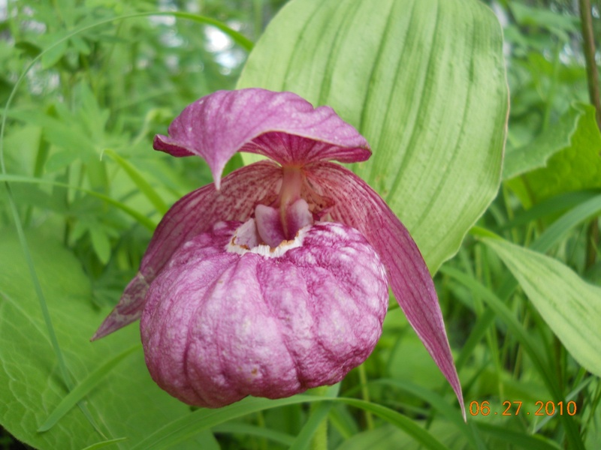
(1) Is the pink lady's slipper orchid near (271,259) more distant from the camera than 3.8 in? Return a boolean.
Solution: True
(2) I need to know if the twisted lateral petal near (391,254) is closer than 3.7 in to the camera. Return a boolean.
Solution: False
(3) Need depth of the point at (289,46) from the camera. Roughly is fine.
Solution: Roughly 8 in
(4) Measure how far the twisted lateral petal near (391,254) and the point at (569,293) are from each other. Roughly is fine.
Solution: Roughly 2 in
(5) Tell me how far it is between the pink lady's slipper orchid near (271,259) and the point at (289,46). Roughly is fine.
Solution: Roughly 3 in
